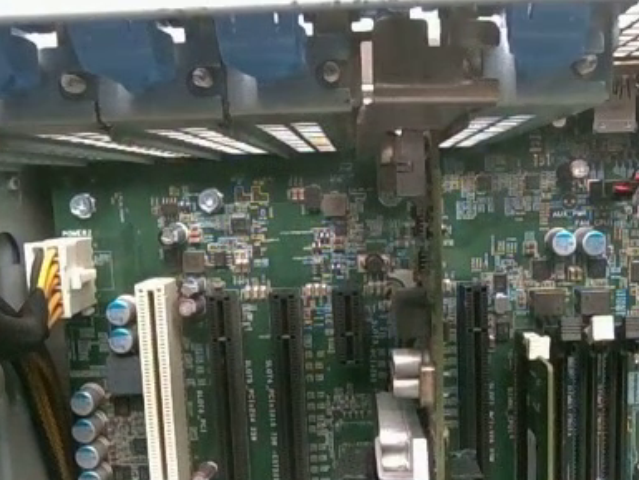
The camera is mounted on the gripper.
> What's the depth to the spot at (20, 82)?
The spot at (20, 82) sits about 103 mm away.
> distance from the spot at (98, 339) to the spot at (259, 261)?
About 60 mm apart.
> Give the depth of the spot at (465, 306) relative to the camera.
209 mm.
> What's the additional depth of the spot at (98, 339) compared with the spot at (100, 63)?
Around 128 mm deeper.
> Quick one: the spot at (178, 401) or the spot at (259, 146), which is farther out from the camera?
The spot at (178, 401), by depth.
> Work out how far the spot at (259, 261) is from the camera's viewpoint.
It's 218 mm away.
